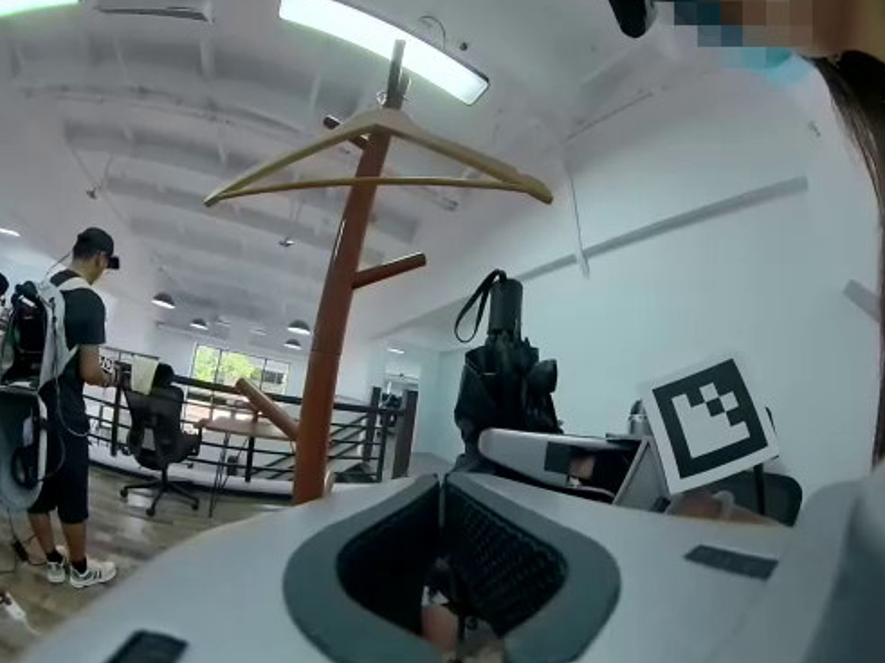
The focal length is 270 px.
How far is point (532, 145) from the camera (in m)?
2.03
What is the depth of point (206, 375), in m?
4.02
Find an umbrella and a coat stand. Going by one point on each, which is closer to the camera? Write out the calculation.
Umbrella: pixel (503, 372), depth: about 21.2 cm
Coat stand: pixel (337, 341), depth: about 27.3 cm
Compare the depths: 21.2 < 27.3
Closer to the camera: umbrella
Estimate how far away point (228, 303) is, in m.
4.35
